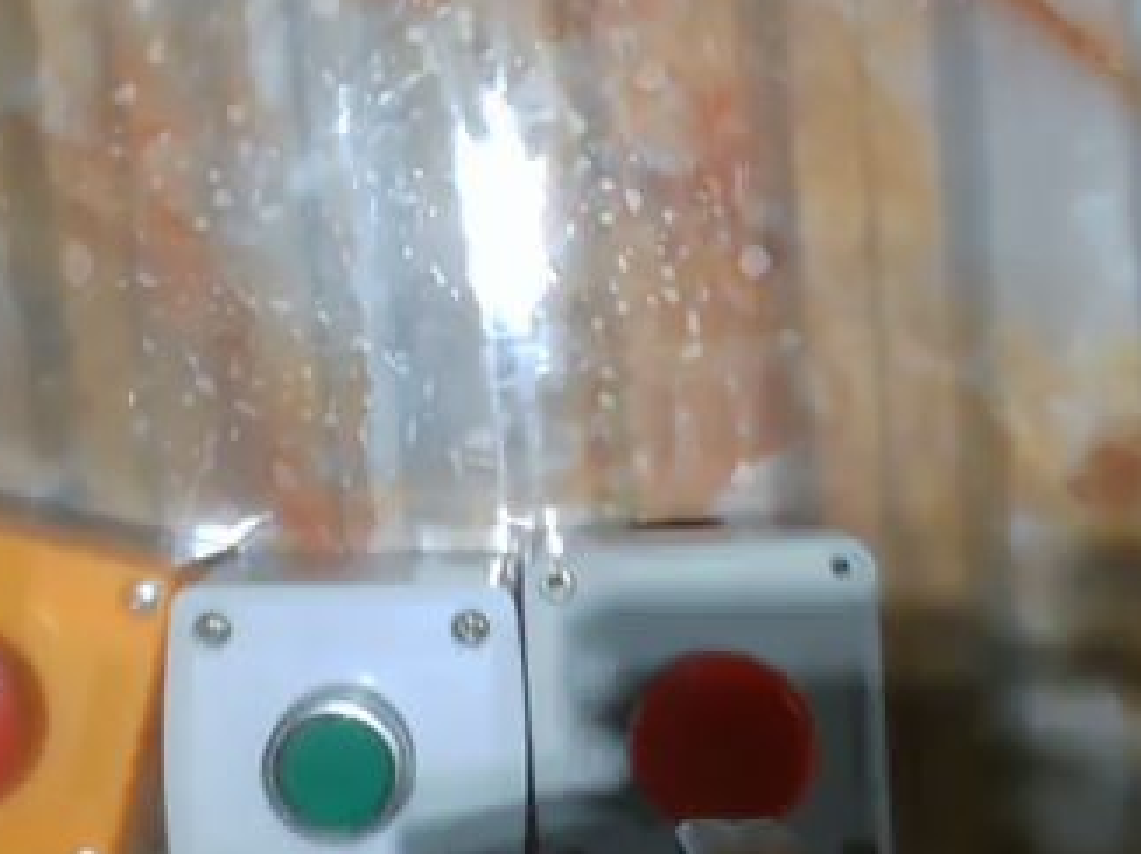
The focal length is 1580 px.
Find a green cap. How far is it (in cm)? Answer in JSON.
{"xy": [330, 775], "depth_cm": 31.2}
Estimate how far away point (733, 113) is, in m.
0.386
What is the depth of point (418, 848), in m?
0.322
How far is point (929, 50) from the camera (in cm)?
38.4
